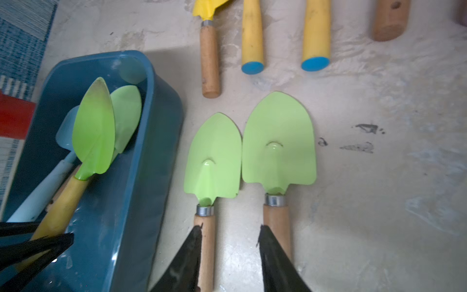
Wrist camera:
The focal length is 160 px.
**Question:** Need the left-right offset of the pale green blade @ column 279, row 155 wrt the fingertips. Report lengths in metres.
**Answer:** For the pale green blade @ column 279, row 155: 0.046 metres right.

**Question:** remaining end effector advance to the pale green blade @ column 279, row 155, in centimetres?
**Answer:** 7.5 centimetres forward.

